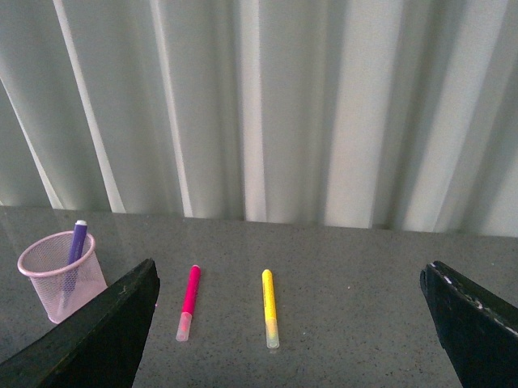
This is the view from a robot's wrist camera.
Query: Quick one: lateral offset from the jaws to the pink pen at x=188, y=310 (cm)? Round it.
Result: Left 11 cm.
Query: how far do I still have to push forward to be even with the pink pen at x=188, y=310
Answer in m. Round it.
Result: Approximately 0.23 m.
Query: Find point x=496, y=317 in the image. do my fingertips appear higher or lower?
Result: Higher.
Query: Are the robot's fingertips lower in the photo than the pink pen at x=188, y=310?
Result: No.
